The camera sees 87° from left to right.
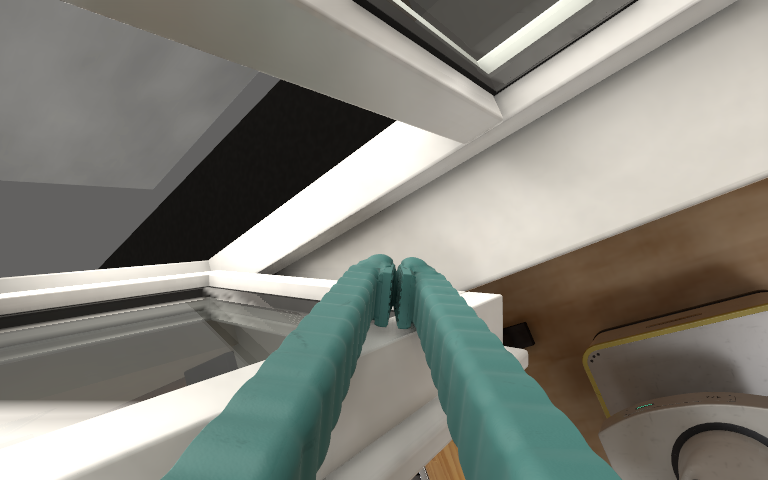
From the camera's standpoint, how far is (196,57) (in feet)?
7.73

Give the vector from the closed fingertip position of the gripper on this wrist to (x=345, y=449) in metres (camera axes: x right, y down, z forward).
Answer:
(-0.029, 0.078, -0.081)

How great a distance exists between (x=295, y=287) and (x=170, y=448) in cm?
39.2

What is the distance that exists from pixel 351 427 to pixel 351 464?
0.02 metres

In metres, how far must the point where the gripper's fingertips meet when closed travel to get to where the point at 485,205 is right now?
0.22

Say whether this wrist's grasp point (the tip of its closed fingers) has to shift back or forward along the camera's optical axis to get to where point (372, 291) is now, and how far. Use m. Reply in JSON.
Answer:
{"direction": "back", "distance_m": 0.061}

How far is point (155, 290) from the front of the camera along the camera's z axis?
0.59 m

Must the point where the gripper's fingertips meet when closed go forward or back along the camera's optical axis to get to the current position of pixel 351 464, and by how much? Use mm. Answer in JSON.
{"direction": "back", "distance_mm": 81}

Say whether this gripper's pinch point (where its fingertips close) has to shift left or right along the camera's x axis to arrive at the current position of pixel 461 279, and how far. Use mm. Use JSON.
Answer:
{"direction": "right", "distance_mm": 88}

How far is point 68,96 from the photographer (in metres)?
2.30

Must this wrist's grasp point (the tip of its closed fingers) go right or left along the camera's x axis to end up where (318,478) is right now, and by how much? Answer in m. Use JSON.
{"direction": "left", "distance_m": 0.041}

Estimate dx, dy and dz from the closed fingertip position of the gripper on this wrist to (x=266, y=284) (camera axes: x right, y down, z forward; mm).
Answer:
(-174, 26, 269)

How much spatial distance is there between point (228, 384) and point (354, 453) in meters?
0.09

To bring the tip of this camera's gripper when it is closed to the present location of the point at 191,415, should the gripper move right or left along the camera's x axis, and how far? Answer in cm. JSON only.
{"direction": "left", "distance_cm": 8.3}

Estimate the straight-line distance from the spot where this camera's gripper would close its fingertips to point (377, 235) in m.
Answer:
0.28

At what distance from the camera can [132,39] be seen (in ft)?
6.89

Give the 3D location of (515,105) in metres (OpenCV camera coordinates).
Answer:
(0.132, -0.135, 0.404)

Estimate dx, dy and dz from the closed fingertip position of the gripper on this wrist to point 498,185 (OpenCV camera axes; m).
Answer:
(0.125, -0.100, 0.167)

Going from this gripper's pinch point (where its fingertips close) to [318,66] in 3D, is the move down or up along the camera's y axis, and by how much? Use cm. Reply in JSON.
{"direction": "up", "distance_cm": 13.8}

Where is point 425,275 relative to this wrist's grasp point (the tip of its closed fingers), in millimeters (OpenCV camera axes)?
(21, -12, -23)
